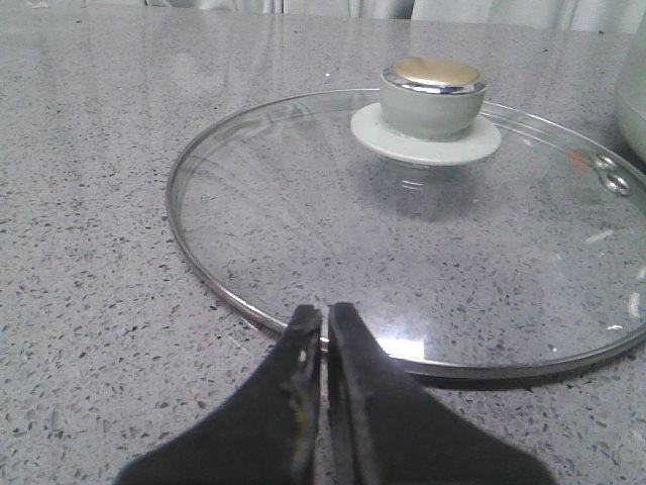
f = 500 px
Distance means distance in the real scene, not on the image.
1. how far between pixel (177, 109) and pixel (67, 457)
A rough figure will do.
10 inches
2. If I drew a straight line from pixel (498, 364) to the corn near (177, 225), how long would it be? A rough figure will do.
I don't see any corn in this image.
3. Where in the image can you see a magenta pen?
This image doesn't seem to have a magenta pen in it.
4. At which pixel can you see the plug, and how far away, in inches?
I'd need a view that shows the plug, and this one doesn't.
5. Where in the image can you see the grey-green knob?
(433, 96)
